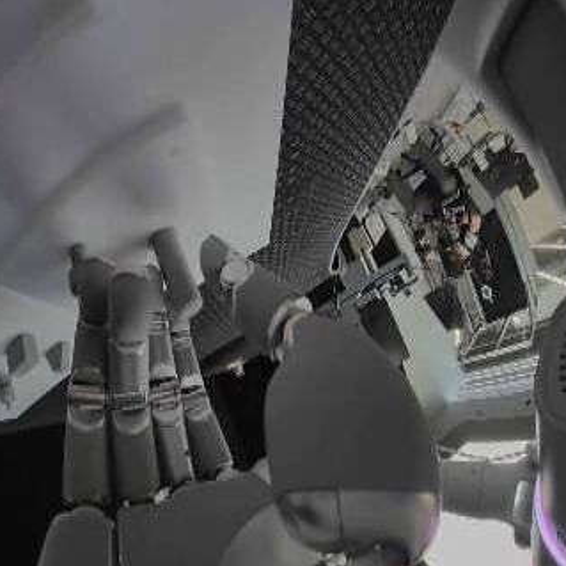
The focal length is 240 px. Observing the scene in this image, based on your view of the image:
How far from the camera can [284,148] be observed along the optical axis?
155mm

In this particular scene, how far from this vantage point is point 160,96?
7.5 cm

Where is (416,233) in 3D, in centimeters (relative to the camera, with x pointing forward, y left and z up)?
(267.6, -159.0, 51.5)

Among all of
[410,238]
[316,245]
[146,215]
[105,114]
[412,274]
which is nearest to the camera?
[105,114]

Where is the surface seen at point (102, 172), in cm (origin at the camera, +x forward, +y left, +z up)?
(7.7, 7.1, 4.0)

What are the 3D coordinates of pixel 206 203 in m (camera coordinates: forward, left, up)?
(0.142, 0.046, 0.041)

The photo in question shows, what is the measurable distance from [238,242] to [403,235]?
117.78 inches

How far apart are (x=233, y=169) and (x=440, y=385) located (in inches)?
147.69

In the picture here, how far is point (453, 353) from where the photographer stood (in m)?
2.813

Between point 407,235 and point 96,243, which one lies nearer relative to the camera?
point 96,243

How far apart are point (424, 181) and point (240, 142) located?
103.23 inches

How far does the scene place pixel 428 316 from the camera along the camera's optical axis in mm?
2891

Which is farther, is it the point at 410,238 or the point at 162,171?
the point at 410,238

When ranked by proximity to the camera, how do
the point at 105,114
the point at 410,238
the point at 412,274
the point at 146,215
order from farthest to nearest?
the point at 410,238
the point at 412,274
the point at 146,215
the point at 105,114

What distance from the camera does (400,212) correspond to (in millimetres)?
2770

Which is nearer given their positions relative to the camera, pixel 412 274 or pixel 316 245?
pixel 316 245

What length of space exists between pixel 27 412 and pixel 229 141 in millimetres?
379

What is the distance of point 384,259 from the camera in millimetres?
1539

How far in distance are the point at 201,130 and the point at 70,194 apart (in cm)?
6.2

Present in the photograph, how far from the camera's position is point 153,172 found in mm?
97

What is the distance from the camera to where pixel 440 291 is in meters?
2.616

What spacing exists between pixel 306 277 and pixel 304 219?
0.229 meters

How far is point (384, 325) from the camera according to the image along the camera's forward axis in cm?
127.9
